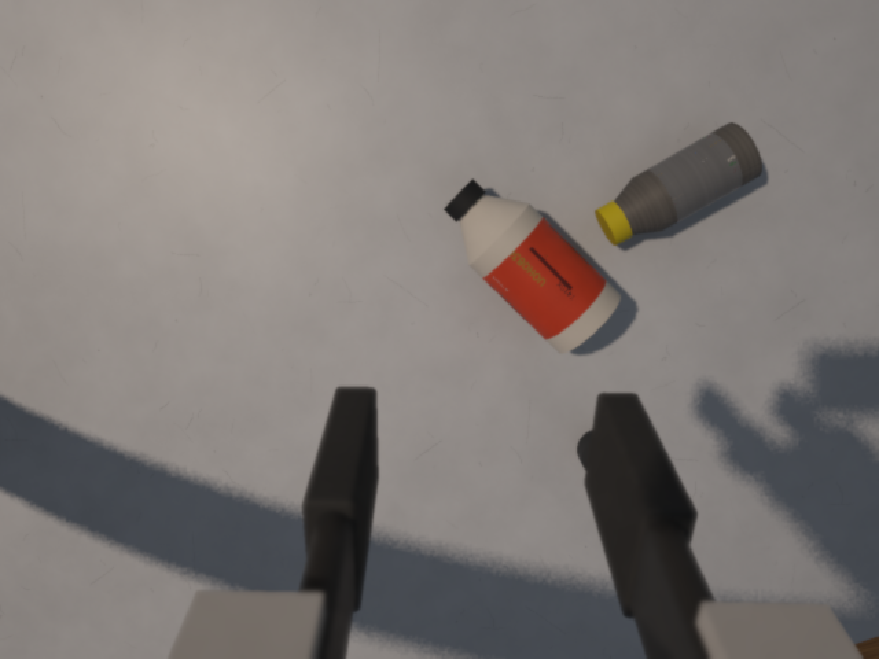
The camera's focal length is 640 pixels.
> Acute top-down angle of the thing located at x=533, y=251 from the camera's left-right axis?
44°.
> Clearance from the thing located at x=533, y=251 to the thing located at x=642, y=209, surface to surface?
0.023 metres.
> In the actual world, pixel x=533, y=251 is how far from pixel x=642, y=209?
0.084 metres.
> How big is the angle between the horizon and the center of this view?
80°.
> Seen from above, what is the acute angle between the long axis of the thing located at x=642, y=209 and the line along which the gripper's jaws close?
31°.
